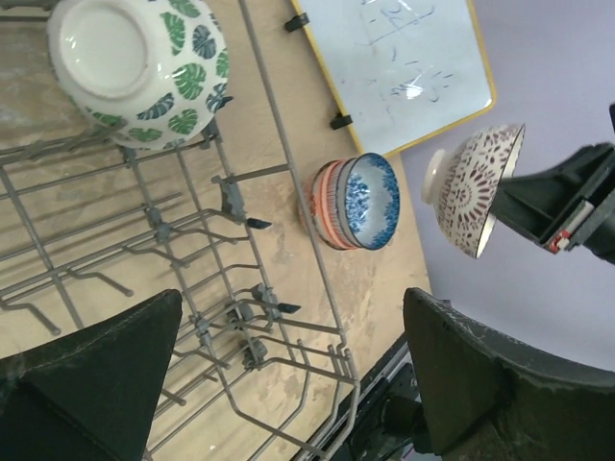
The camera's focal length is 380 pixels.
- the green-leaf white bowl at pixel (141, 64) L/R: Left.
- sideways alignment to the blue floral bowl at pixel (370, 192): Right by 3.5 inches.
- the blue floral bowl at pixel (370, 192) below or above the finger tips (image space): Above.
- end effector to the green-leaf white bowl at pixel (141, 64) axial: 5.6 inches.
